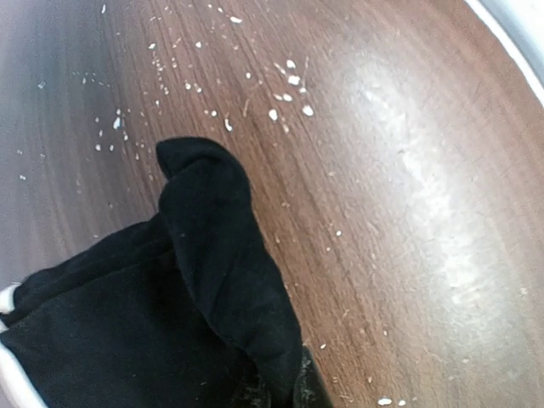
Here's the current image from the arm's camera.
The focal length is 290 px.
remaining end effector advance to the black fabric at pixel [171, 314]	0.4 in
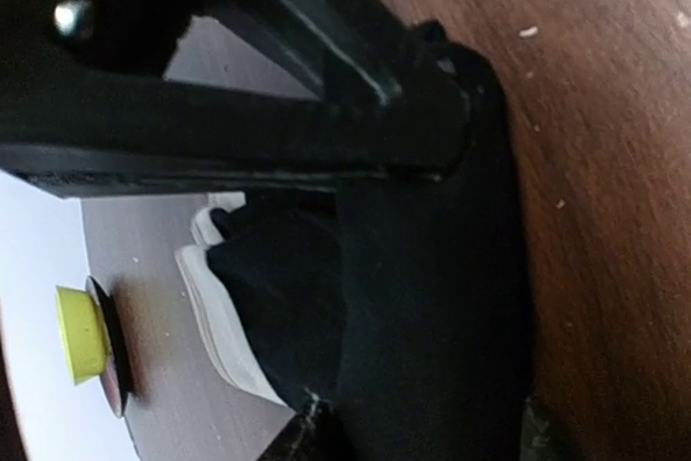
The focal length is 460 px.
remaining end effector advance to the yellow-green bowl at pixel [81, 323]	8.3 in
